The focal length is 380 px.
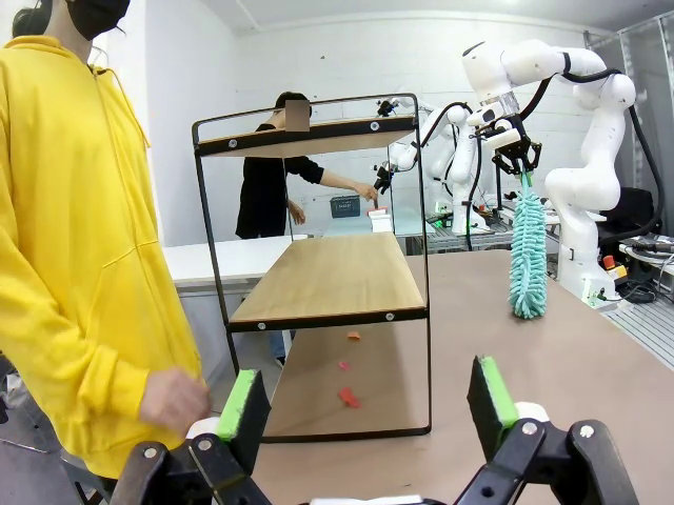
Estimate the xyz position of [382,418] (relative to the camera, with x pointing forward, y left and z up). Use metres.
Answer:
(0.441, -0.056, -0.197)

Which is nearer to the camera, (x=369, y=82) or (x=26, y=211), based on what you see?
(x=26, y=211)

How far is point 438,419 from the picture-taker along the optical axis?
0.424 meters

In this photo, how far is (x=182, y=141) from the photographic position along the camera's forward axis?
2190 mm

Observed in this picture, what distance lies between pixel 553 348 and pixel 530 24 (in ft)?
13.611

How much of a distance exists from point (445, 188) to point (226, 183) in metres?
1.754

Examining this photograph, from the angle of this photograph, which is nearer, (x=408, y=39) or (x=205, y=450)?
(x=205, y=450)

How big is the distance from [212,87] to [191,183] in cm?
93.3

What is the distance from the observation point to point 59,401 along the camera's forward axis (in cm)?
34.9

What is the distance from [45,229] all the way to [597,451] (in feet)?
1.700

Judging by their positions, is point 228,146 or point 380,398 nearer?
point 228,146

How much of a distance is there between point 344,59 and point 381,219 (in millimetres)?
2153

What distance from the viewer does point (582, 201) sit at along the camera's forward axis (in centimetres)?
86.6

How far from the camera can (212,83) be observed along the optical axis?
269.5cm

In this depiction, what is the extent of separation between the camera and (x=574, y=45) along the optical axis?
127.47 inches

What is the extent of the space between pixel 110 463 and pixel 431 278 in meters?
0.801

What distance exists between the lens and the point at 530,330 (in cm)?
60.6

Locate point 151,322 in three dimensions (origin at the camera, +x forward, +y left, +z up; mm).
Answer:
(526, 282, -97)

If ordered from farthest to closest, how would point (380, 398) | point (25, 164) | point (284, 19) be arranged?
point (284, 19) > point (380, 398) > point (25, 164)

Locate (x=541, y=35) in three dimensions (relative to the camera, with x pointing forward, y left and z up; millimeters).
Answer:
(3225, -2221, 2426)

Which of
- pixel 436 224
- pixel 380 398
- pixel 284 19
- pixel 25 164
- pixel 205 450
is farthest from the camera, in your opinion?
pixel 284 19

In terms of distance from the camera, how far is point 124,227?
19.23 inches

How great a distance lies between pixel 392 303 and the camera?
1.232ft
